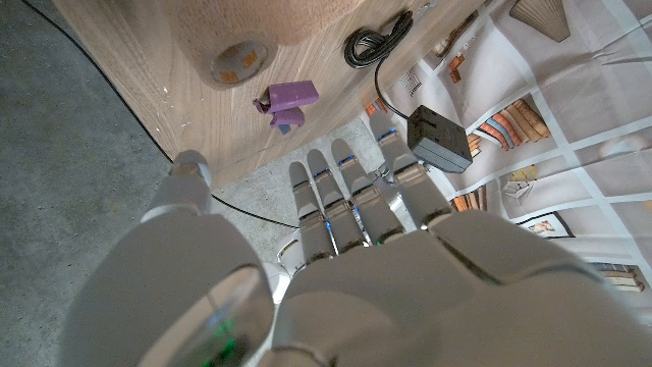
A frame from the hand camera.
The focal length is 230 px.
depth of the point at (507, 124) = 61.8 centimeters
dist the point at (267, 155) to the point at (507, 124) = 70.8 centimeters
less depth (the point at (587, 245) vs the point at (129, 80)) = the point at (129, 80)
